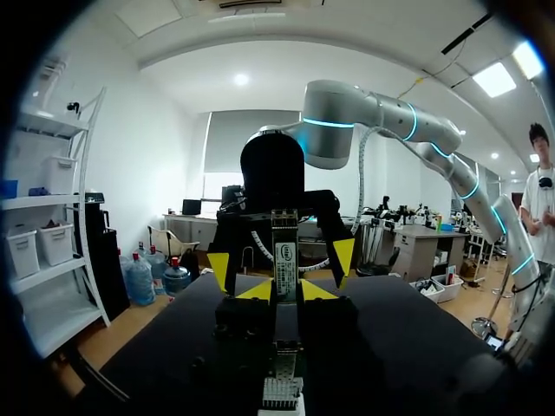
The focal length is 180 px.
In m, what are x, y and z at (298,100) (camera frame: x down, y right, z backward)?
(-1.742, 0.199, -2.483)

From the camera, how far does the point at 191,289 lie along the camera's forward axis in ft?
1.38

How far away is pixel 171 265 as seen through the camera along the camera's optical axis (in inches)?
61.04

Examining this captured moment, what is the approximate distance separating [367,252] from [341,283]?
2.51 meters

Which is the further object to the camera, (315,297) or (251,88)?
(251,88)

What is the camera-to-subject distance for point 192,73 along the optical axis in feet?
5.14

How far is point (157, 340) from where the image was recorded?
0.20 meters

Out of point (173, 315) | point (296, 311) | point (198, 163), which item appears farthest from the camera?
point (198, 163)

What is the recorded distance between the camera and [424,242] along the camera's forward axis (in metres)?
1.49

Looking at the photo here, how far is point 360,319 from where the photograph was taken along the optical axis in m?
0.33

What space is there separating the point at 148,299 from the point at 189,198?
6.967 ft

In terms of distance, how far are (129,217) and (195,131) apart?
2086 millimetres

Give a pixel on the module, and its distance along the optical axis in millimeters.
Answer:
(284, 251), 102 millimeters

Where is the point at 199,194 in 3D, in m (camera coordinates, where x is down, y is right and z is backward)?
(-0.309, -1.546, -2.979)

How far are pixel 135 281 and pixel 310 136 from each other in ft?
5.83

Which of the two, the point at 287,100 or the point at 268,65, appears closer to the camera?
the point at 268,65

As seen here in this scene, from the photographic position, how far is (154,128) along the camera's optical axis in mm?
1825

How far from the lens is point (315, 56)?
4.593 feet
